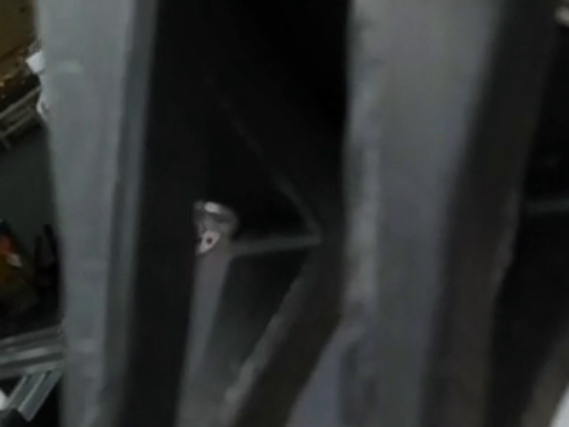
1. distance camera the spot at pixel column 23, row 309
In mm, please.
3065 millimeters
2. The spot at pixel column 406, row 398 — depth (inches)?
2.6 inches
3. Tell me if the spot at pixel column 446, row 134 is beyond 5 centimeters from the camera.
yes
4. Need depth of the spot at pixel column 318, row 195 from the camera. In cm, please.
12.2 centimeters
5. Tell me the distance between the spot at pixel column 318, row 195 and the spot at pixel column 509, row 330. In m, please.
0.036 meters
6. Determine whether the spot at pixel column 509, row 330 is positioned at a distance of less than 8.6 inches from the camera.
yes
